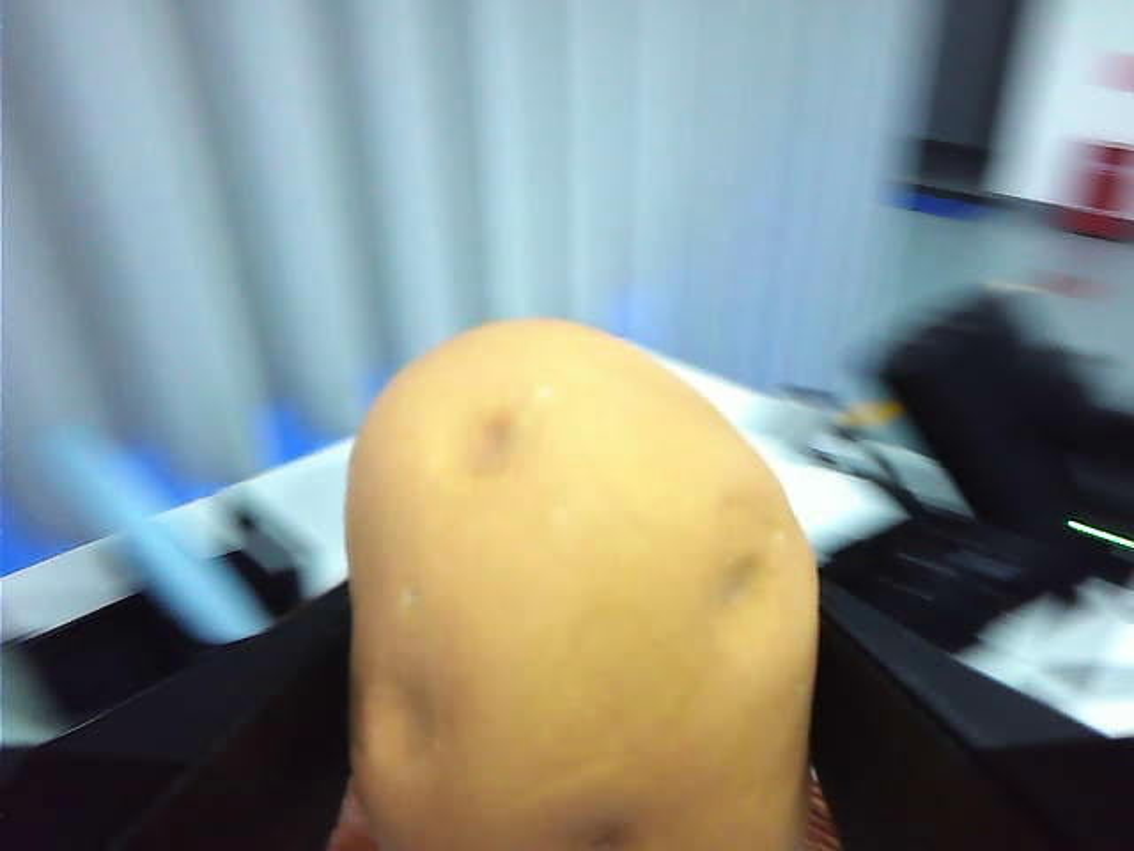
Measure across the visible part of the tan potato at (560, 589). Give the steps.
Physical size ≈ 5.7 cm
Edge pixels: (349, 580), (817, 602)
Size in the image = √((817 - 349)² + (602 - 580)²) = 469 px
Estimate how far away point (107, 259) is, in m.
0.68
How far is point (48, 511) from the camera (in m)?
0.72
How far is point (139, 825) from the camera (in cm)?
7.0
